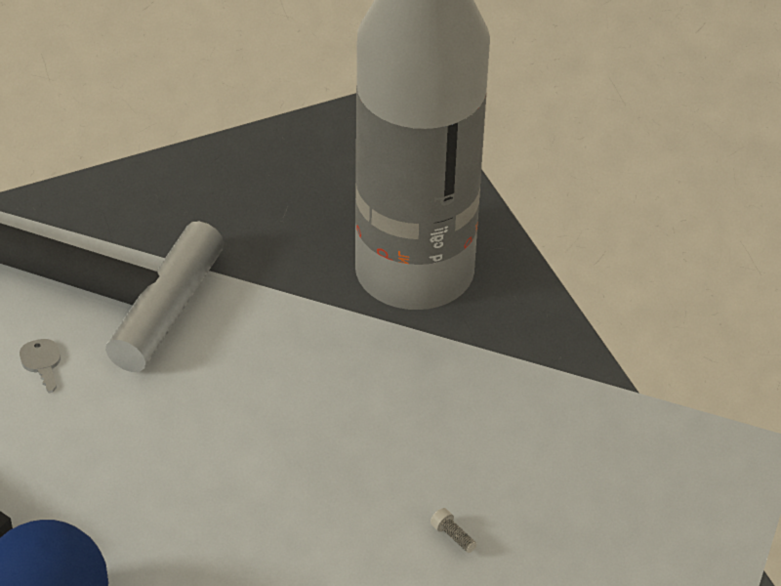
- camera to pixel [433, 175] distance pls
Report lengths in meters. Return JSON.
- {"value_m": 1.20}
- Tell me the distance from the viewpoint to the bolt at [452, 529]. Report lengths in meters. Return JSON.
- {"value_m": 1.15}
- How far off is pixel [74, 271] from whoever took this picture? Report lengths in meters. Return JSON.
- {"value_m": 1.27}
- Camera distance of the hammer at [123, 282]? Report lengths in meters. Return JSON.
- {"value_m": 1.26}
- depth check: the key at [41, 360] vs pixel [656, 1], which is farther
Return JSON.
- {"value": "pixel [656, 1]"}
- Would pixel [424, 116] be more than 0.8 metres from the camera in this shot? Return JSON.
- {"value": true}
